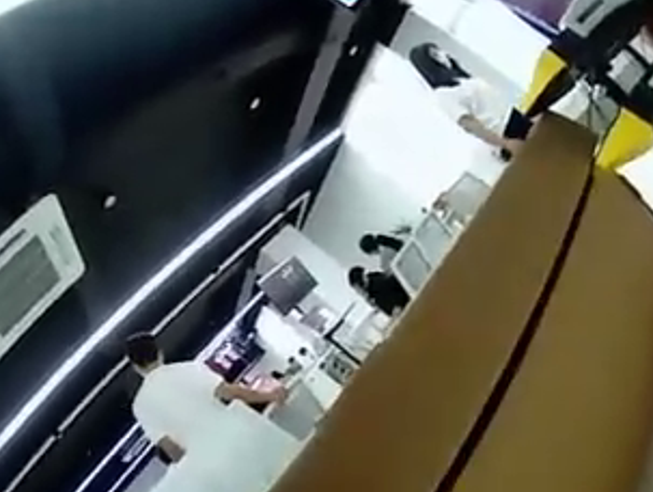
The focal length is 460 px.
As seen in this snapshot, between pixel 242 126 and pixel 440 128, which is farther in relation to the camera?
pixel 440 128

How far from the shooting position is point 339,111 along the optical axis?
5.70 meters

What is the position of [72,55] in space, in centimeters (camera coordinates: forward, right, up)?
(198.8, -129.6, 108.3)

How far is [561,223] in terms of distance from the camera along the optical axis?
20.5cm

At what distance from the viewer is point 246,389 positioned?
240.7cm

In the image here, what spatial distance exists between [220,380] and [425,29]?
4.43m

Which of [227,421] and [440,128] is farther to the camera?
[440,128]

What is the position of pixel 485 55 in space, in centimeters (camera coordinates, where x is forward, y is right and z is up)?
(453.4, 173.8, 218.7)

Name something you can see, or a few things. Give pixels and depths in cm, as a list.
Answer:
- long brown cardboard shoe box (492, 402): 14.7 cm

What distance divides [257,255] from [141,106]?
3.25m

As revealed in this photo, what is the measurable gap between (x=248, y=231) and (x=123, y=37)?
3.37m

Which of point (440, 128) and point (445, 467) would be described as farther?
point (440, 128)

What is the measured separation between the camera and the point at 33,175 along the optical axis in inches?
86.67

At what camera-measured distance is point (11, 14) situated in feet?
4.92

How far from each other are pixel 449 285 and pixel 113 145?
118.42 inches

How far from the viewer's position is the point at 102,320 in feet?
12.31

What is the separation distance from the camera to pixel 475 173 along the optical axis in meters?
5.15

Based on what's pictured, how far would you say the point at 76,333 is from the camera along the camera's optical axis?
3448 mm
